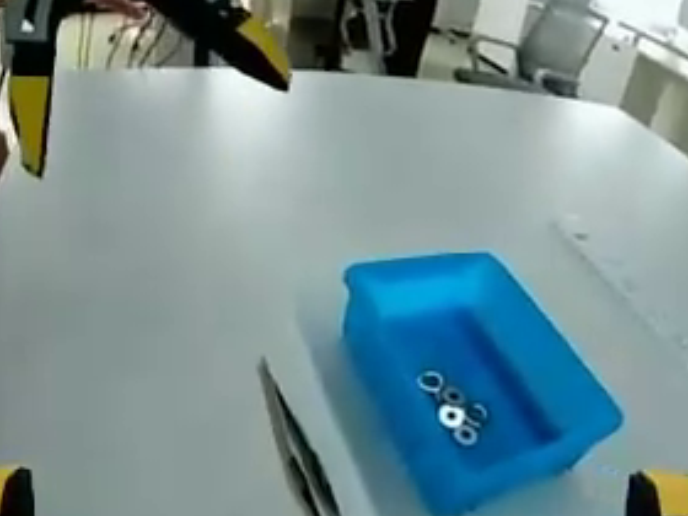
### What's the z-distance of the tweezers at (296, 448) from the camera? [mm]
It's about 278 mm away.

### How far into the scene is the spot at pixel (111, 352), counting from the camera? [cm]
Looks like 30.5 cm.

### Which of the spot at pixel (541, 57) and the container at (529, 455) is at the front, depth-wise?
The container at (529, 455).

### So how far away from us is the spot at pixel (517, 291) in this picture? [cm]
The spot at pixel (517, 291) sits about 35.0 cm away.

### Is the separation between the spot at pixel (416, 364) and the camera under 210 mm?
no

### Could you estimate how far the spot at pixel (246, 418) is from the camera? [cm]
Depth: 28.9 cm.

